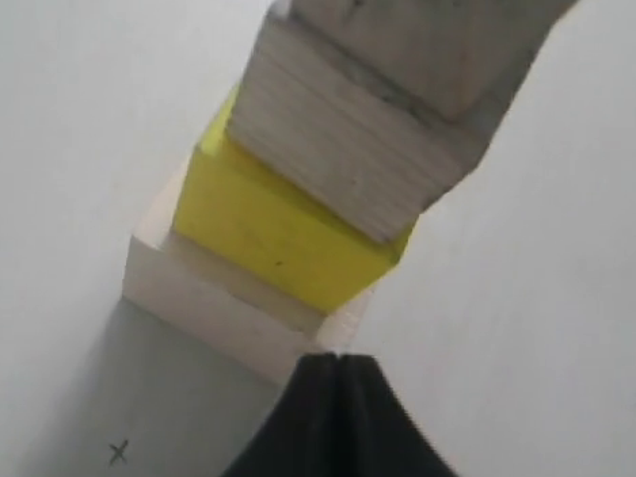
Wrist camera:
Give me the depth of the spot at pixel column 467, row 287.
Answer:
33.6 cm
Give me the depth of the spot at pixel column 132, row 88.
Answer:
31.4 cm
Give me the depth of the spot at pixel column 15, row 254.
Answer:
27.6 cm
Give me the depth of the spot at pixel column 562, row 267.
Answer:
35.7 cm
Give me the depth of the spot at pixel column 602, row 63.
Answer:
41.6 cm
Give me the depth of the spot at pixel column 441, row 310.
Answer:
32.7 cm
